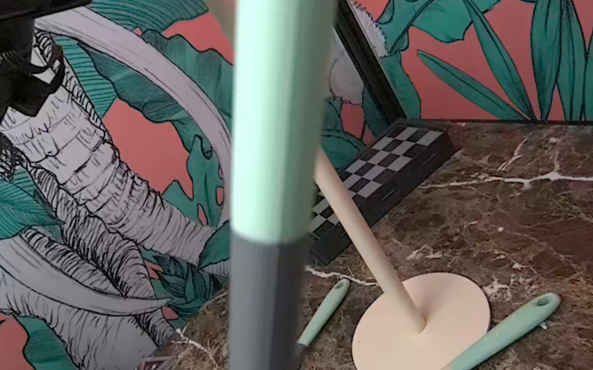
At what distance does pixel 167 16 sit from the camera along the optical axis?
765mm

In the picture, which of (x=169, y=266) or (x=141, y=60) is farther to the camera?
(x=169, y=266)

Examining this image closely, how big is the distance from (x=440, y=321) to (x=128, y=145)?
1.665ft

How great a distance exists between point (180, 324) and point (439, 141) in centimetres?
49.2

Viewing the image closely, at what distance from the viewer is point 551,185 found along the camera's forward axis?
57.4 centimetres

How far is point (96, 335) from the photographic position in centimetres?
76.9

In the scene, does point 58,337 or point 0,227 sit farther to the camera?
point 58,337

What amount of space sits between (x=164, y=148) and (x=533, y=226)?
0.521 metres

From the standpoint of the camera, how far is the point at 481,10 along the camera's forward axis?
684 mm

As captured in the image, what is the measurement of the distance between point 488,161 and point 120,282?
56.3 cm

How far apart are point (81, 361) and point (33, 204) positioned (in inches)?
9.69

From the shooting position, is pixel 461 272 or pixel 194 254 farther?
pixel 194 254

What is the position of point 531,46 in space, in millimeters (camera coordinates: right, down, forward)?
(289, -160, 663)

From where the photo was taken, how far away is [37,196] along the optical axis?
2.310 feet

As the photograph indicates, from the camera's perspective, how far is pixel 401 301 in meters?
0.489

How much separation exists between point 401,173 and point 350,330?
231 millimetres

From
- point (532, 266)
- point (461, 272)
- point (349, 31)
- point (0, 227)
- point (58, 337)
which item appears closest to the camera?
point (532, 266)

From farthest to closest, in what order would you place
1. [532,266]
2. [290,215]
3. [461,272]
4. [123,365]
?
[123,365] → [461,272] → [532,266] → [290,215]

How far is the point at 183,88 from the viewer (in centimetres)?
78.8

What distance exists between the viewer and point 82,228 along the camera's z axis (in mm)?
739

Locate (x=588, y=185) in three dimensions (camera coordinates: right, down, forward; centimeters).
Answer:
(29.4, 0.1, 54.5)

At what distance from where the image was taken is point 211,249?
0.842 metres

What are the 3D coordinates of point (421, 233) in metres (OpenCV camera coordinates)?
(0.148, 0.056, 0.631)
